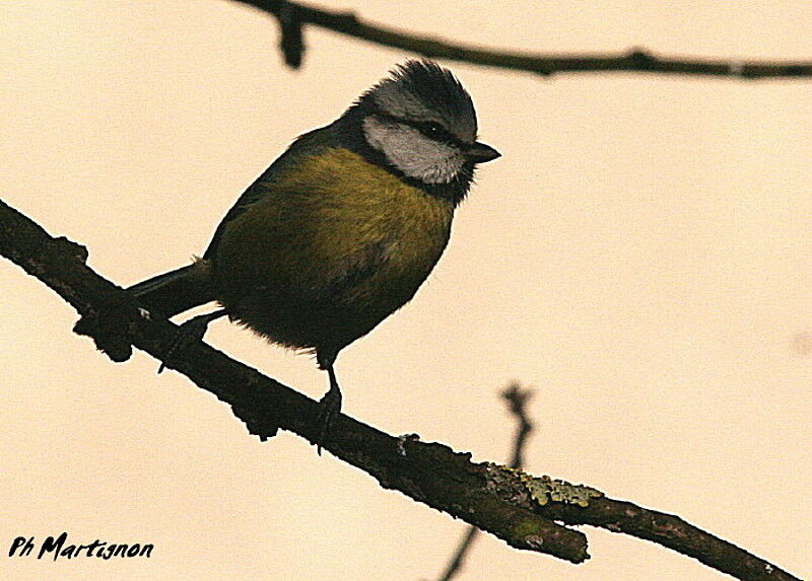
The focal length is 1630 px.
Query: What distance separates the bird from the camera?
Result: roughly 296 mm
